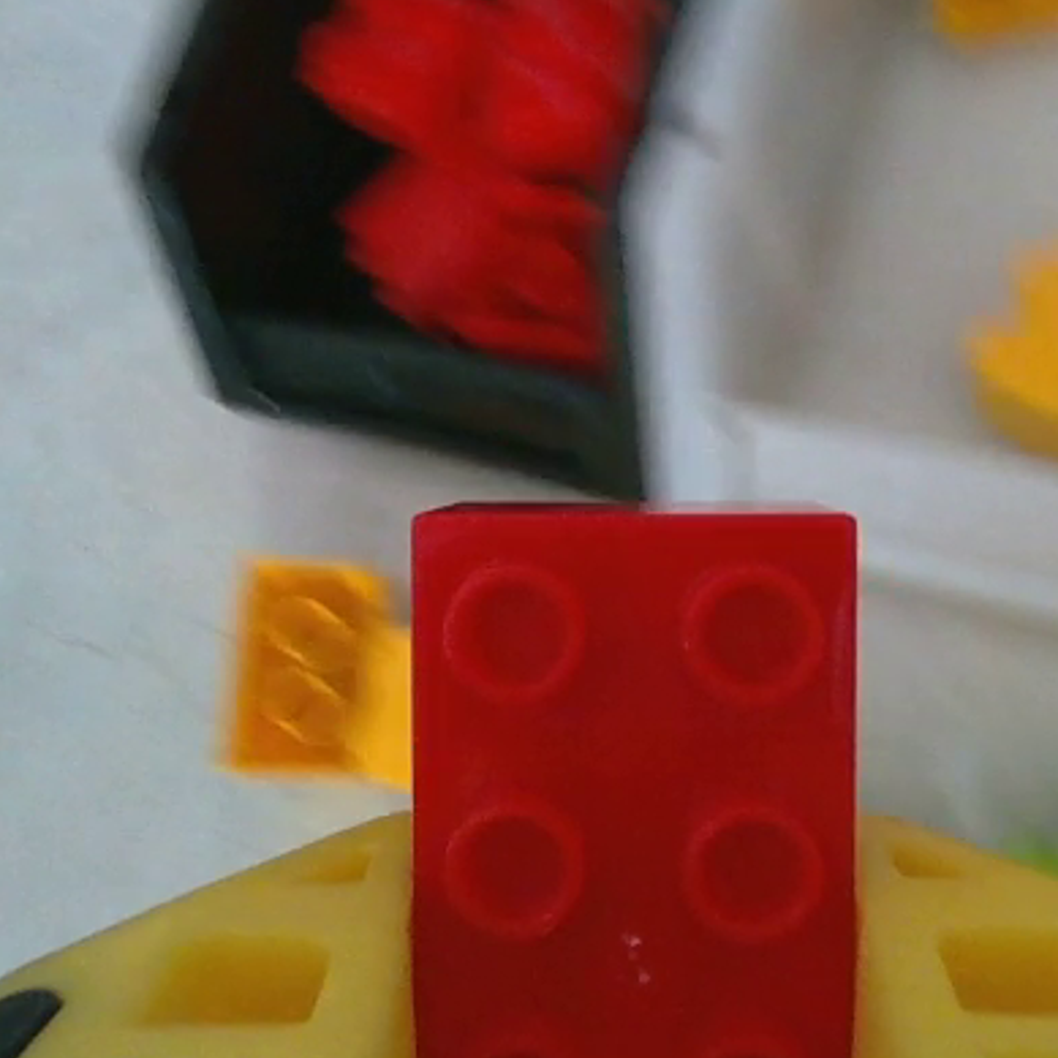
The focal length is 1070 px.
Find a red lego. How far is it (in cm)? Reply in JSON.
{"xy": [637, 833], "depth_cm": 7.0}
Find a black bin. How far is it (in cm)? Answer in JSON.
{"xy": [251, 167], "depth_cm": 24.4}
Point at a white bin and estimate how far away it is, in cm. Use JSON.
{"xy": [849, 180], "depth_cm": 24.3}
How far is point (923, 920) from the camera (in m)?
0.071
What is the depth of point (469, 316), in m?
0.225
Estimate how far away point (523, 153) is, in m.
0.223
